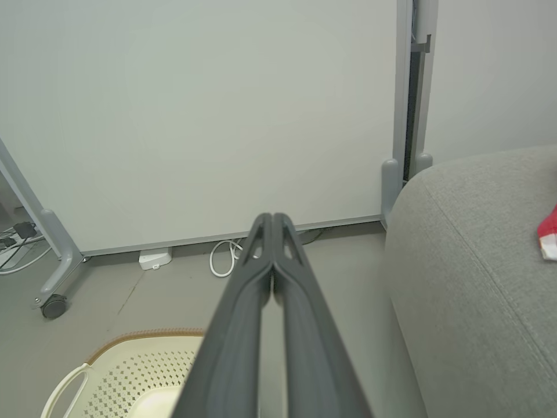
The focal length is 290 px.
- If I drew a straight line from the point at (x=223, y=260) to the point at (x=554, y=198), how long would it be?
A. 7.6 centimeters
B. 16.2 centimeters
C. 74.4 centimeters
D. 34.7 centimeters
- C.
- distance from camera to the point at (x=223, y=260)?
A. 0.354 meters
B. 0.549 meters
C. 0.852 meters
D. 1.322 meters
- C.
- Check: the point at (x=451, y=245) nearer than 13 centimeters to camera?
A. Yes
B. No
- B.
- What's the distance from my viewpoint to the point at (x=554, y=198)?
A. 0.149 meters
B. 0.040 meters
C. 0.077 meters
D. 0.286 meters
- D.
